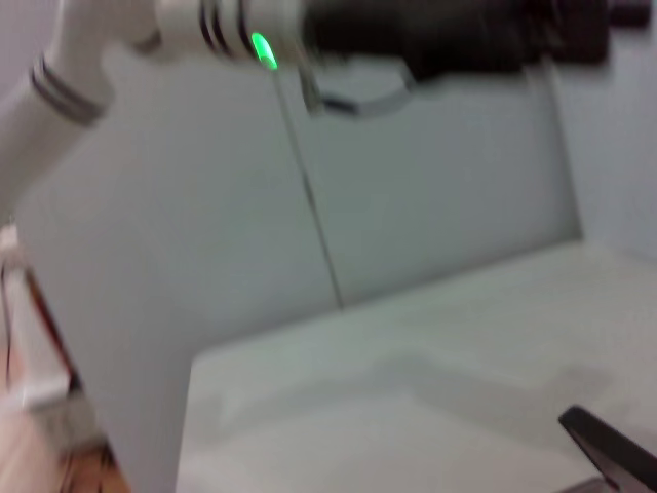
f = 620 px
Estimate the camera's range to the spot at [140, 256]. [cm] 81.8 centimetres
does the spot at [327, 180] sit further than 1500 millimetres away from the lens no
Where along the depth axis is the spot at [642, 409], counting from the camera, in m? 0.488 metres
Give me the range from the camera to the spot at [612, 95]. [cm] 75.3 centimetres
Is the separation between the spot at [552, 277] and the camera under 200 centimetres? yes
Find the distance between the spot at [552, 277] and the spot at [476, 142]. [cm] 21.7 centimetres
